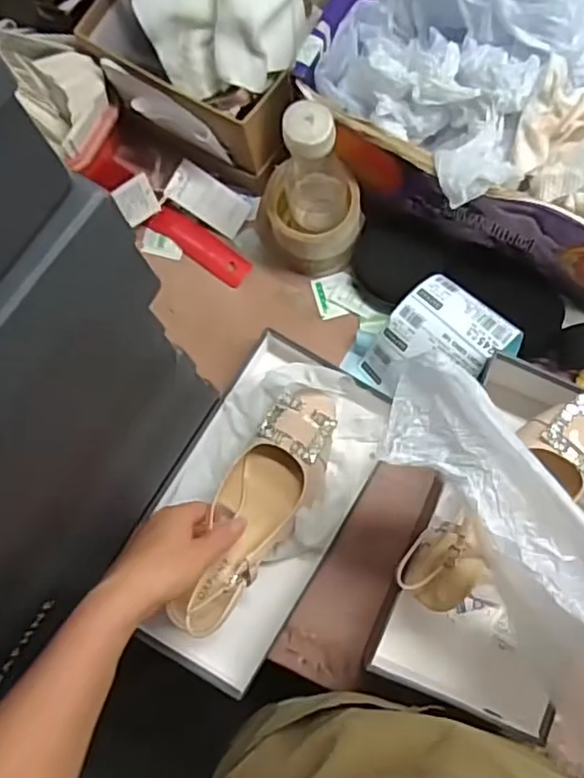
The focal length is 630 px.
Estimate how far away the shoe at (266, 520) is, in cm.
57.0
